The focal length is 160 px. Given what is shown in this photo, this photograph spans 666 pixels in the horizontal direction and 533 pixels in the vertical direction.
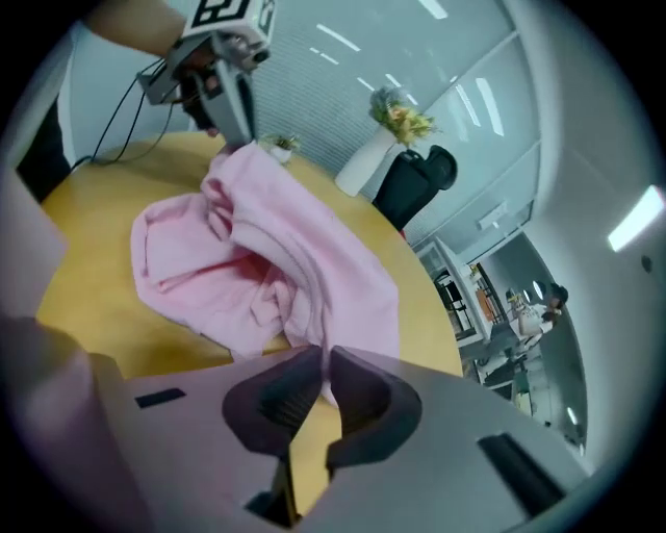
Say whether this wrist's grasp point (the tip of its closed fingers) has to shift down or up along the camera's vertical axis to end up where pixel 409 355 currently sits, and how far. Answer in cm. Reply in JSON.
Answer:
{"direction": "down", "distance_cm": 10.3}

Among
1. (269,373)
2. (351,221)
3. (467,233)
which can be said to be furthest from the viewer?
(467,233)

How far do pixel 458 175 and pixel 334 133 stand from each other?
3.496ft

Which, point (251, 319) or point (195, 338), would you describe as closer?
point (195, 338)

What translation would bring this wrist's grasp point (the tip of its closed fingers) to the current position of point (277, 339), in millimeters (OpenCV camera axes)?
(-44, 16, 36)

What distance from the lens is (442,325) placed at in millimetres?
401

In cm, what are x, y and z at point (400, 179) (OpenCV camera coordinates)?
(38.0, -48.3, 73.8)

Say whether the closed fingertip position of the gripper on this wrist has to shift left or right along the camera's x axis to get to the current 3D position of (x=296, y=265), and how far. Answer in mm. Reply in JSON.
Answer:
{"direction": "left", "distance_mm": 21}

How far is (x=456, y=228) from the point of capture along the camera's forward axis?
5.074ft

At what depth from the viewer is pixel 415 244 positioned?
1675 millimetres

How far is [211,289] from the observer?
0.12 meters

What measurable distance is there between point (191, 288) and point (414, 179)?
856 millimetres

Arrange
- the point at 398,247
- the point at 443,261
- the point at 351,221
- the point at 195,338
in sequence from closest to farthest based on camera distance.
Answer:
the point at 195,338, the point at 351,221, the point at 398,247, the point at 443,261

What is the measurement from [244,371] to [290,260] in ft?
0.28

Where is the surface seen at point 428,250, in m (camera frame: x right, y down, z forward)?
(0.948, -0.181, 1.361)

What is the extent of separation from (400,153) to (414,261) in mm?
702

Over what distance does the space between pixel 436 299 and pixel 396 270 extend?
0.745ft

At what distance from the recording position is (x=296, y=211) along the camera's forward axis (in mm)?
132

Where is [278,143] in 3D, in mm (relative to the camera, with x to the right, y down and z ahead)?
(-123, -304, 309)

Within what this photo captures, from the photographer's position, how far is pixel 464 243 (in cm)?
183.9

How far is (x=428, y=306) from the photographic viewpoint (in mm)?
403

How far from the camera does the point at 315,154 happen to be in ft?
2.65

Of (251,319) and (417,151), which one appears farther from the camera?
(417,151)

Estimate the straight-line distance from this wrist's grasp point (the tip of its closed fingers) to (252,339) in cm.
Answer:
6.5

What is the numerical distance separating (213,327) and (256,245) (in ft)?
0.26

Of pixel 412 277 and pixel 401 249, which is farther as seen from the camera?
pixel 401 249

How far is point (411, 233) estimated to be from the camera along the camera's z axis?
1516 mm
